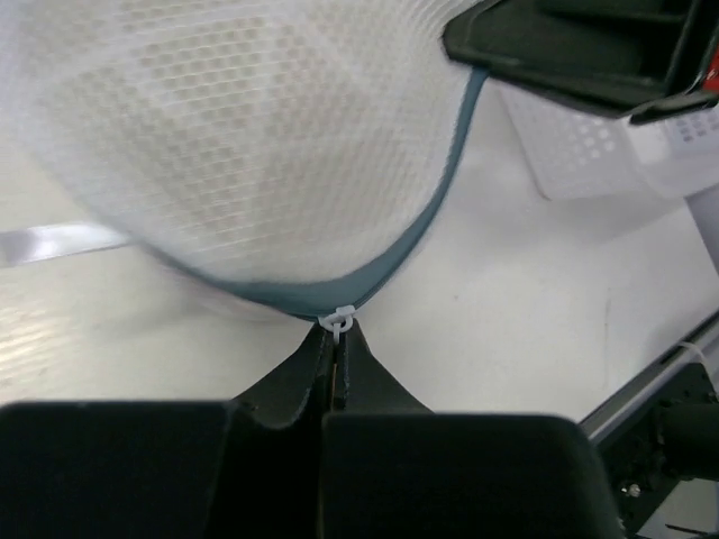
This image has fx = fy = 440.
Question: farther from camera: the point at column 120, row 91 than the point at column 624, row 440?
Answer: No

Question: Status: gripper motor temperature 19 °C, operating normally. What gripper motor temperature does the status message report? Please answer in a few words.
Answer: 19 °C

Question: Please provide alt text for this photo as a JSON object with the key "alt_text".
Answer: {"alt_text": "A black gripper holds a small white piece at the blue-green edge of a white mesh fabric item, with a perforated basket in the background."}

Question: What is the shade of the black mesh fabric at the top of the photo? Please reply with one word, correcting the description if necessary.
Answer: White

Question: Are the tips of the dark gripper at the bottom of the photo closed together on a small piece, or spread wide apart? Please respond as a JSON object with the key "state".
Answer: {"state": "closed together on a small piece"}

